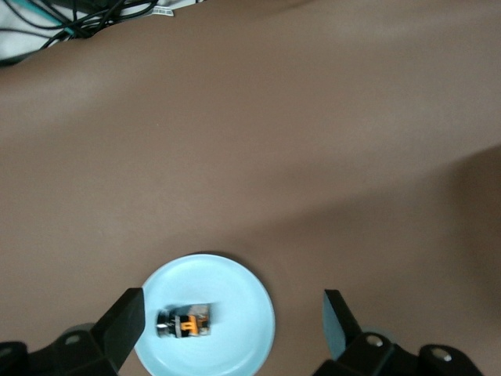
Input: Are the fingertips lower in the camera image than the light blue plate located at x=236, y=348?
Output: No.
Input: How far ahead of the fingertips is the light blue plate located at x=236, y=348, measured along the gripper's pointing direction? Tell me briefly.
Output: 0.228 m.
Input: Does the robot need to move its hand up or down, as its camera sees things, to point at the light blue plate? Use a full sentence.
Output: It has to go down to point at the light blue plate.
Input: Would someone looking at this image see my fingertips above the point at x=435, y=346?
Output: Yes.
